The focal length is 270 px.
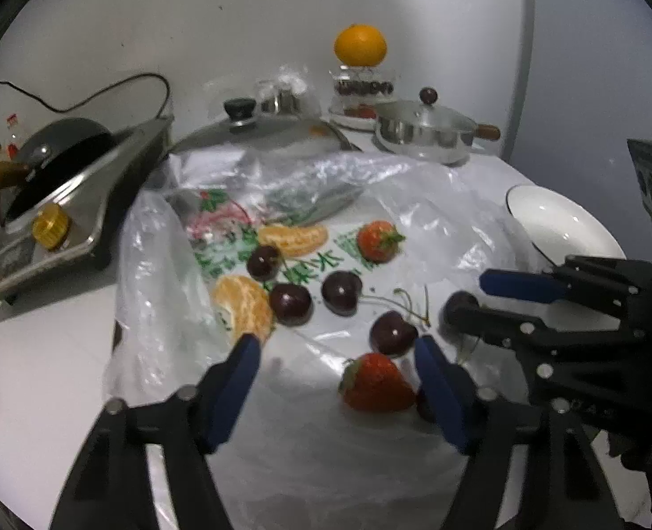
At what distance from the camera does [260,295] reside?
0.557ft

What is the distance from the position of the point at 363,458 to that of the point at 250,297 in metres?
0.12

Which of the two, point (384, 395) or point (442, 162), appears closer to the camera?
point (384, 395)

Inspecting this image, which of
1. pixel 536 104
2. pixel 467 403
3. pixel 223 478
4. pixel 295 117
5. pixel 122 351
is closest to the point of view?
pixel 467 403

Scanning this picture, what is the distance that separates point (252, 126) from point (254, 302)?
23.8 cm

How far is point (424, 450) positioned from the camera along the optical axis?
0.373 ft

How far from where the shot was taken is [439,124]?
368 mm

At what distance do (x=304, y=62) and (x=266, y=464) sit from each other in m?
0.66

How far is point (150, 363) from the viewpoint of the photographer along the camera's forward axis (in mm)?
113

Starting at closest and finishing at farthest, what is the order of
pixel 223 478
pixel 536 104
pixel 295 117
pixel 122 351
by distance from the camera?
pixel 223 478, pixel 122 351, pixel 295 117, pixel 536 104

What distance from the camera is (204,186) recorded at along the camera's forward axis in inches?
7.79

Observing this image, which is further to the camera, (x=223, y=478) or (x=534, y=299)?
(x=534, y=299)

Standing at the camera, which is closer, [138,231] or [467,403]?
[467,403]

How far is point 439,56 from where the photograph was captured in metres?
0.50

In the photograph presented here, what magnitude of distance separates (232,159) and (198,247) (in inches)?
3.11

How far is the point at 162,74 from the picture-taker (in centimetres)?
39.8

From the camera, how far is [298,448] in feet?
0.39

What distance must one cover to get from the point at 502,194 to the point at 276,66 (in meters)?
0.51

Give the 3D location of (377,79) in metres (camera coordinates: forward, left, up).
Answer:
(0.415, -0.092, 0.344)

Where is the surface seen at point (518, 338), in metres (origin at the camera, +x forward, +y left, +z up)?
(0.099, -0.088, -0.034)

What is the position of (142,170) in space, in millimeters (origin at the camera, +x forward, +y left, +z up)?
(310, 266, 137)

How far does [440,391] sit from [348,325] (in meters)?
0.10

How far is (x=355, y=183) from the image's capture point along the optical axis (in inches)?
8.65
